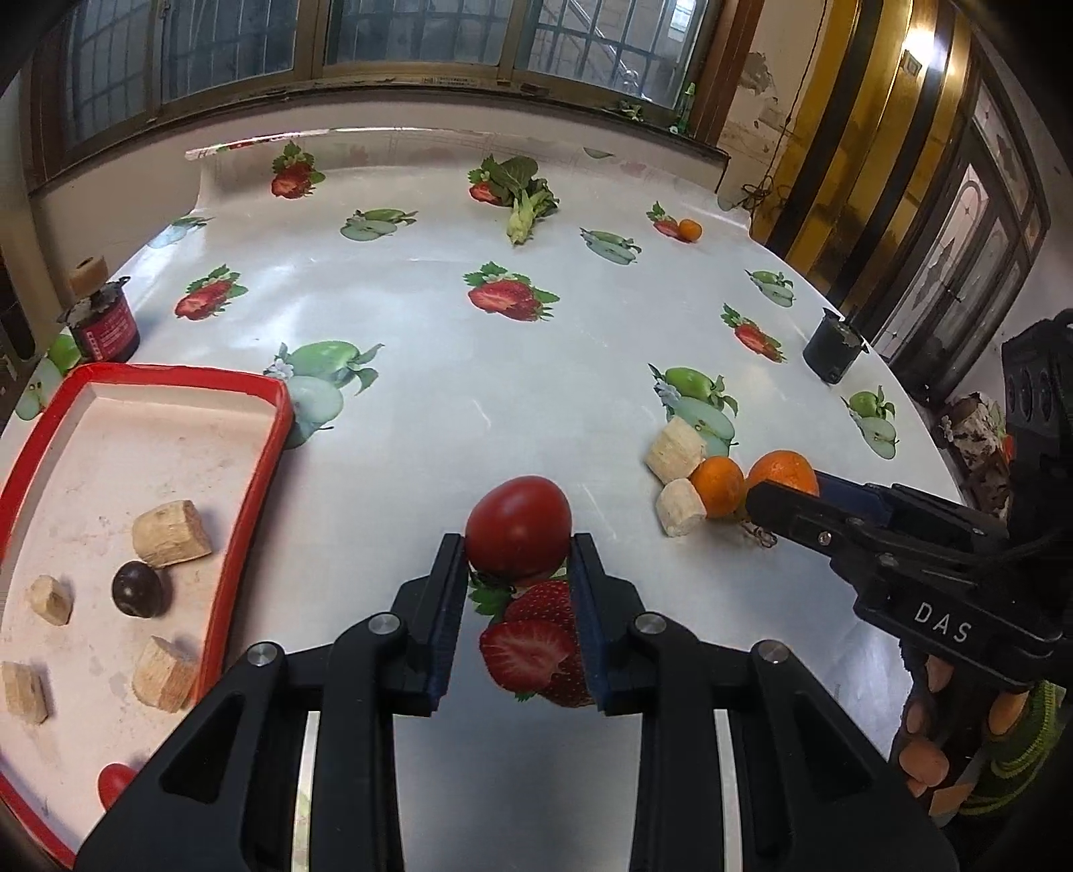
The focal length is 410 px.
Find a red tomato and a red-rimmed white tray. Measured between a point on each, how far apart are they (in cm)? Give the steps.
Red tomato: pixel (520, 528), depth ≈ 10.6 cm
Red-rimmed white tray: pixel (165, 440), depth ≈ 18.1 cm
Gap in the image plane ≈ 21.0 cm
Depth gap = 18.1 − 10.6 = 7.5 cm
Distance = √(gap in the image plane² + depth gap²) = √(21.0² + 7.5²) = 22.3 cm
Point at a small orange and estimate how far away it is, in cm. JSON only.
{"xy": [717, 479], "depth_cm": 20.5}
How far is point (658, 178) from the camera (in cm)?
51.2
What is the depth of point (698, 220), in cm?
56.0
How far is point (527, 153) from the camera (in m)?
0.455
